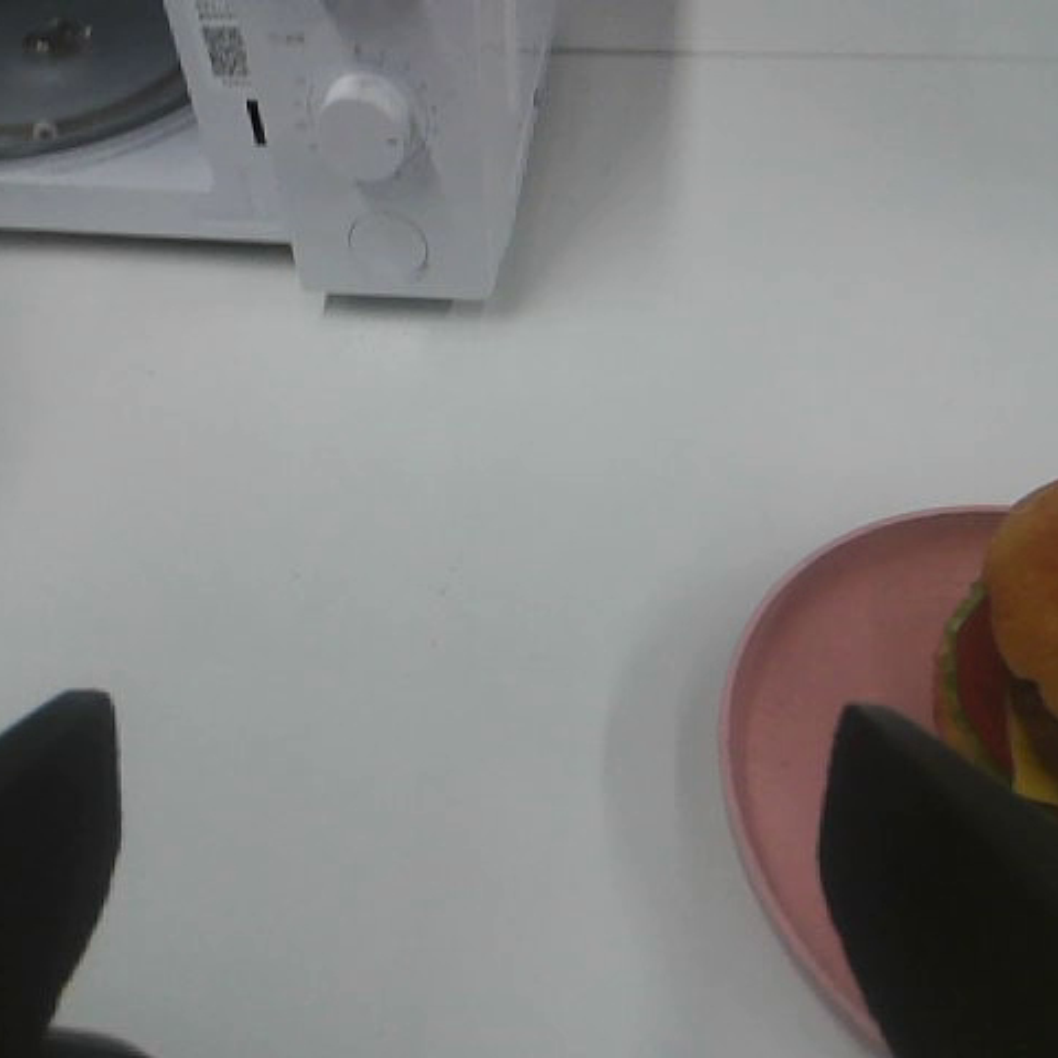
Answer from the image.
Is the round button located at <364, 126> to the left or right of the pink plate located at <845, 629> in the image?
Answer:
left
Is the round button too wide for gripper fingers that max out at 0.09 m?
Answer:
no
To drag the pink plate located at <845, 629> across to the round button, does it go up or down in the image?
Answer:
up
